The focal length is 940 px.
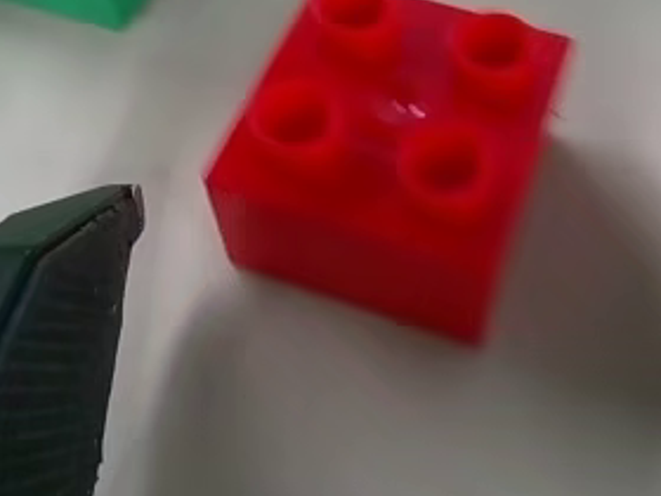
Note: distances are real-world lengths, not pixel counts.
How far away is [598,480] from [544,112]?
3.8 cm

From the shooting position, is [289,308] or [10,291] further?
[289,308]

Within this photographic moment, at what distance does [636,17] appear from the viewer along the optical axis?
0.404 feet

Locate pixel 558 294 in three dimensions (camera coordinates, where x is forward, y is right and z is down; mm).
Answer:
(107, 26, 5)

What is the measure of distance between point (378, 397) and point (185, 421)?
2.1 centimetres

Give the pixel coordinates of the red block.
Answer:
[390,149]

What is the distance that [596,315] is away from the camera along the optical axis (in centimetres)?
10.5

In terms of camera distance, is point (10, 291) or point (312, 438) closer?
point (10, 291)

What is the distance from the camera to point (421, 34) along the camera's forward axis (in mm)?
102

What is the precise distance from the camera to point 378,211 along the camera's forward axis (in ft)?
0.301

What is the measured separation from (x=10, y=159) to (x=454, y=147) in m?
0.063

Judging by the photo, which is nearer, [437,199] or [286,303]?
[437,199]

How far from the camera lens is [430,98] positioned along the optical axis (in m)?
0.098

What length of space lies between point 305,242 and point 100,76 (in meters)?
0.048

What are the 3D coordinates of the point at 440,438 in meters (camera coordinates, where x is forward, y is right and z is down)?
(0.101, 0.012, 0.020)

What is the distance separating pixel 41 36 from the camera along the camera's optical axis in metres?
0.134

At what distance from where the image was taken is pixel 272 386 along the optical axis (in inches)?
4.15

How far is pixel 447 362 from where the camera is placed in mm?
105
